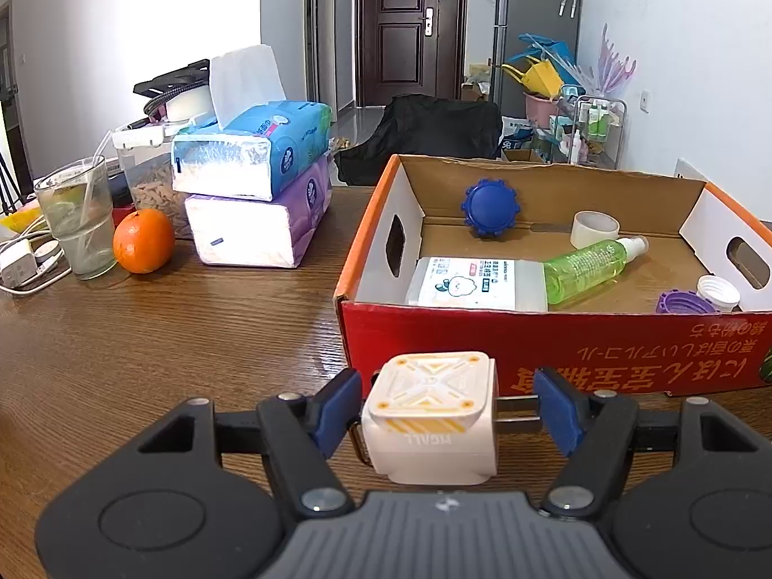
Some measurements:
The side of the image the blue cap at (x=490, y=206) must move toward to reach the red cardboard box at (x=607, y=339) is the right.
With respect to the white bottle cap at (x=713, y=288), the tape roll at (x=591, y=227) is positioned to the left in the frame.
the depth move for the red cardboard box at (x=607, y=339) to reach the tape roll at (x=591, y=227), relative to the camera, is farther
The vertical direction in the picture that takes the red cardboard box at (x=607, y=339) to the blue cap at (x=490, y=206) is up.
the red cardboard box at (x=607, y=339) is the destination; in depth from the camera, the white bottle cap at (x=713, y=288) goes closer
Pushing the blue cap at (x=490, y=206) to the red cardboard box at (x=607, y=339) moves it, in depth from the camera, closer
the on-screen vertical direction for getting the red cardboard box at (x=607, y=339) to the tape roll at (x=591, y=227) is up
